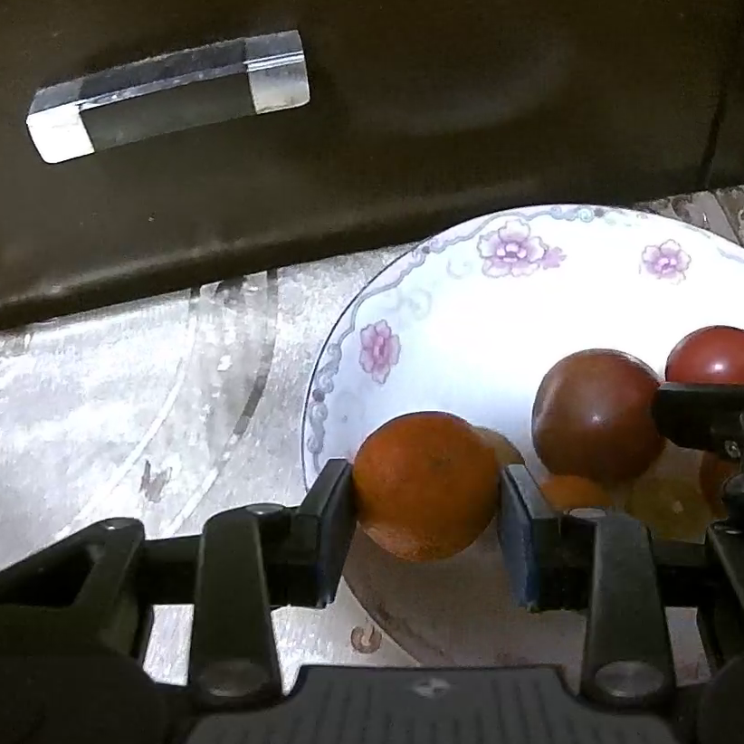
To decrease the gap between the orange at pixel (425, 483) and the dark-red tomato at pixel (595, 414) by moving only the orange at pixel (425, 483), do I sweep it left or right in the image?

right

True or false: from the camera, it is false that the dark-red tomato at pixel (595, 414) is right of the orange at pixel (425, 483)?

false

